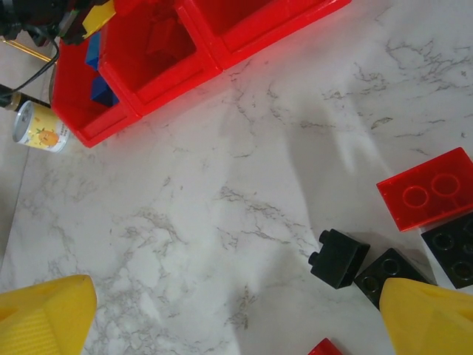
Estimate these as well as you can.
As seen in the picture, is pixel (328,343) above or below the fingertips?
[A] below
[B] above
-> [A] below
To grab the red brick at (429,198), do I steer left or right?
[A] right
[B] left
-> [A] right
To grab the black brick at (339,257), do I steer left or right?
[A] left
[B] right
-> [B] right
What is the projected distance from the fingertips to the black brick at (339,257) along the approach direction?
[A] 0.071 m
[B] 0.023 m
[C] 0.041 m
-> [A] 0.071 m
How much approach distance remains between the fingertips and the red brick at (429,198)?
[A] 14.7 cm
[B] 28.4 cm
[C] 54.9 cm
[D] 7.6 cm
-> [D] 7.6 cm
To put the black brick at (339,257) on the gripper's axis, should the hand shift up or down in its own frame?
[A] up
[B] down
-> [B] down
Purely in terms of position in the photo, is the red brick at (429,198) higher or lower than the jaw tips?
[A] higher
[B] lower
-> [A] higher
